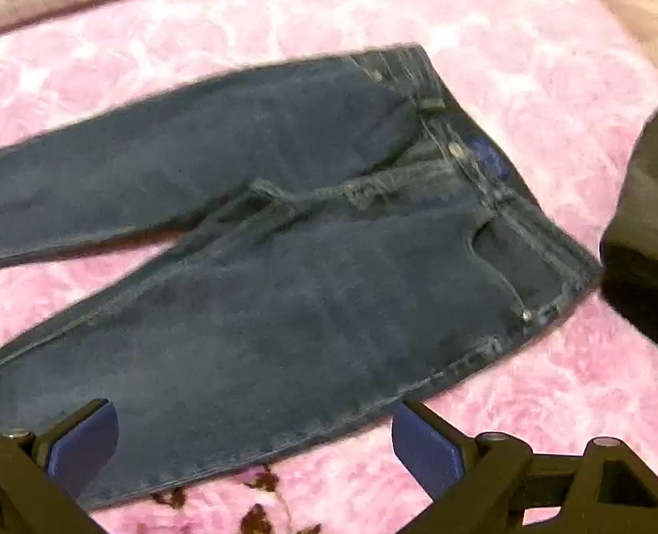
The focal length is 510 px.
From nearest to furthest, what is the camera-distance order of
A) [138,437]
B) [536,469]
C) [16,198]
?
[536,469] < [138,437] < [16,198]

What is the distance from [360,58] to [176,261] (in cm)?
36.4

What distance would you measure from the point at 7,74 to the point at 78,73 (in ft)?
0.42

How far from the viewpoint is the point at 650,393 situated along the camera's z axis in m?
0.48

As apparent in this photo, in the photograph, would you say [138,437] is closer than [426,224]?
Yes

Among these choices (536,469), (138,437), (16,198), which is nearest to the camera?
(536,469)

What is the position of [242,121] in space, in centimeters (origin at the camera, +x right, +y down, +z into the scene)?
(-9.7, -17.2, 58.2)

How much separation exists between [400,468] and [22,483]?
0.41 m

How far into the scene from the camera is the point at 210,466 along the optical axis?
40.6 cm

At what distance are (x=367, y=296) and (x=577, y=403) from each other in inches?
9.78

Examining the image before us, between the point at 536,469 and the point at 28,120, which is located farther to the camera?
the point at 28,120

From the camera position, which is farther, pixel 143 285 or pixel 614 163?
pixel 614 163

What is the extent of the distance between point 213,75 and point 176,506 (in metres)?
0.53

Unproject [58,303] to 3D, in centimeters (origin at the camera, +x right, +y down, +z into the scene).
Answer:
(-27.5, 3.5, 47.3)

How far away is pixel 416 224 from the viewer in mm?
528

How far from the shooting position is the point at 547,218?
0.55 metres

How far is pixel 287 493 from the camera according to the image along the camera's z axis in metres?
0.41

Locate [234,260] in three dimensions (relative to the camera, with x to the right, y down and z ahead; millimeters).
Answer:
(-90, -7, 489)

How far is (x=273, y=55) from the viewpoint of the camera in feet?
2.19

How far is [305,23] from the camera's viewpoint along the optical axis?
2.321 feet

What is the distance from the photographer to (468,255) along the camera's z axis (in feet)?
1.71

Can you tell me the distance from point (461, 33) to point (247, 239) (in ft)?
1.65

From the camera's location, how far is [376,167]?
557 millimetres
